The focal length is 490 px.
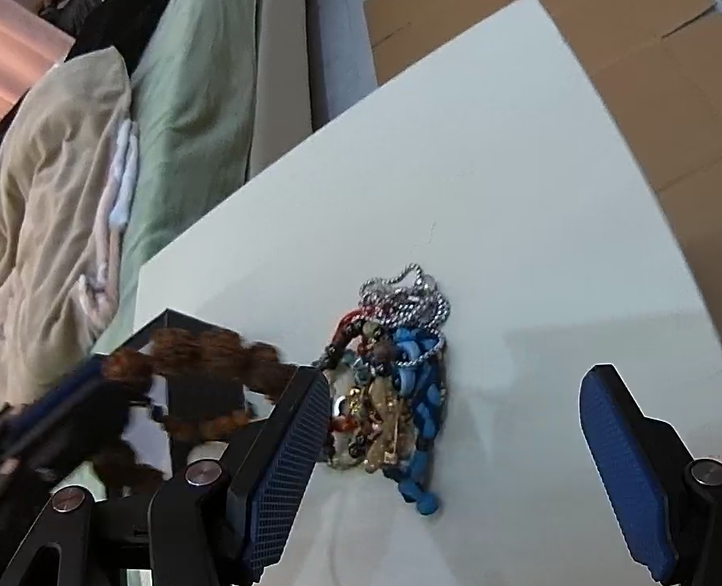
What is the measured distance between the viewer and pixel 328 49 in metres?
1.249

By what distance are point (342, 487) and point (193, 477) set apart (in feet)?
0.570

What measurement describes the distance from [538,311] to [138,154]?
625mm

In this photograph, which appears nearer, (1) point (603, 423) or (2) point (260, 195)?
(1) point (603, 423)

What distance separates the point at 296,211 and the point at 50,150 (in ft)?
1.979

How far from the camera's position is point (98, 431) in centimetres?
13.9

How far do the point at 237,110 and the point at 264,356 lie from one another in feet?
2.306

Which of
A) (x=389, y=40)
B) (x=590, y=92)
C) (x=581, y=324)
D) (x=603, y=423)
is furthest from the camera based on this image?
(x=389, y=40)

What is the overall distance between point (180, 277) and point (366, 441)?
0.264 m

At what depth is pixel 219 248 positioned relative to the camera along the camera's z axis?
38.5 cm

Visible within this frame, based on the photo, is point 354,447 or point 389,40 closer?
point 354,447

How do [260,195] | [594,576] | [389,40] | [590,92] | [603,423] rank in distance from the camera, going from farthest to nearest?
[389,40], [260,195], [590,92], [594,576], [603,423]

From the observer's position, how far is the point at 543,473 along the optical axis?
0.580 feet

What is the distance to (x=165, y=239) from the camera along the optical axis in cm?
55.0

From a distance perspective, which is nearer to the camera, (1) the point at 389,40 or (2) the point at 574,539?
(2) the point at 574,539

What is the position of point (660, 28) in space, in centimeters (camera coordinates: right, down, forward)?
(48.9, -44.4, 62.8)

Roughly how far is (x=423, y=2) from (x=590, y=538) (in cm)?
120.7

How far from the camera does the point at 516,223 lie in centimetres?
21.7

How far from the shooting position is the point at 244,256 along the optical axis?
35.9 centimetres

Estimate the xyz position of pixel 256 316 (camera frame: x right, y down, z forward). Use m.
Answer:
(-0.070, 0.016, 0.328)

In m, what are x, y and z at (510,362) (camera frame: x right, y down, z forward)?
(0.062, 0.030, 0.201)

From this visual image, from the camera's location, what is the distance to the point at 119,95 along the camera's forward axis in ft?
2.345

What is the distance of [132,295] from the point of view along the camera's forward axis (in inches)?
19.73
